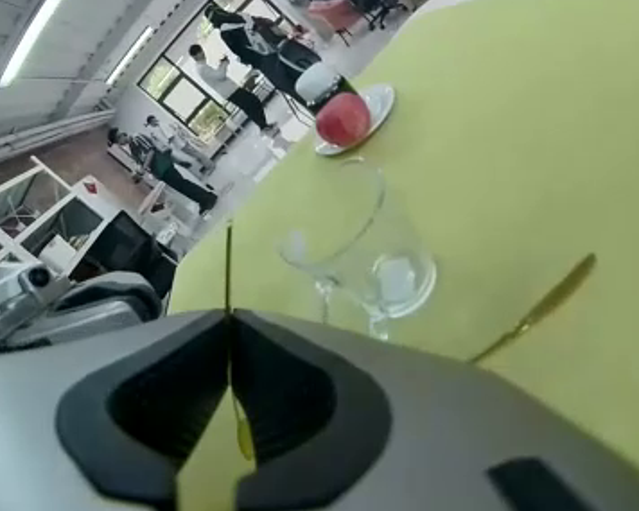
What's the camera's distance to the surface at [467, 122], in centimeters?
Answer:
25 centimeters, roughly.
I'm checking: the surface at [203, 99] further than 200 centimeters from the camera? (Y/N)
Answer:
Y.
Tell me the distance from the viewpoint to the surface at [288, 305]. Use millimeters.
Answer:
About 299 millimeters.
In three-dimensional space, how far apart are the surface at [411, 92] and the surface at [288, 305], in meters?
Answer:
Approximately 0.32 meters.
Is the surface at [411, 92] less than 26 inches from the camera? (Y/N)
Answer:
Y.
